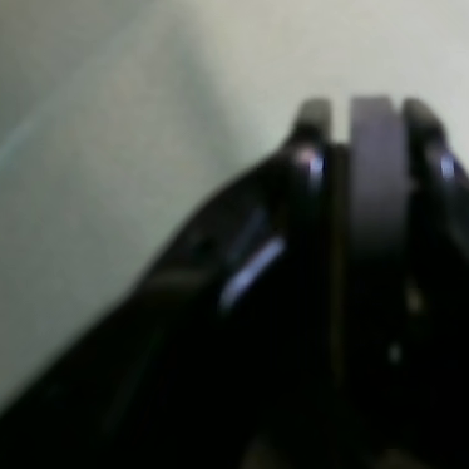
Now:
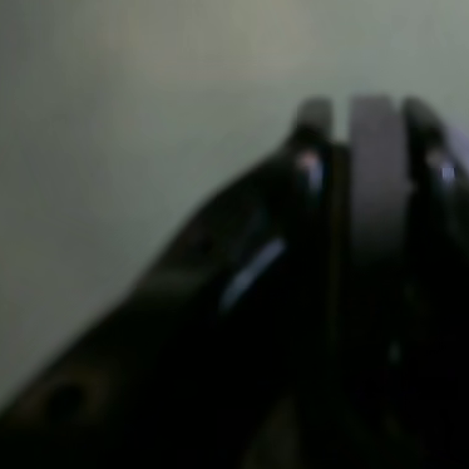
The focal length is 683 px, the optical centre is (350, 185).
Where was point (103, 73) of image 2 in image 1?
out of view
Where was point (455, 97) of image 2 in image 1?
hidden
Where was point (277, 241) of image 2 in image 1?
on the gripper
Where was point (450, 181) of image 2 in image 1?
on the gripper
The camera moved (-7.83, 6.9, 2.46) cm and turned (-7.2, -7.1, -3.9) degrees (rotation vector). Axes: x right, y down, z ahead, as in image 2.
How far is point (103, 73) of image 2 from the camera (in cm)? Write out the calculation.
Match in image 1: out of view, so can't triangulate
Depth by eye ≈ 20.5 cm
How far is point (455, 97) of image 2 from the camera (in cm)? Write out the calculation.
Match in image 1: hidden, so can't triangulate
Depth by eye ≈ 20.8 cm
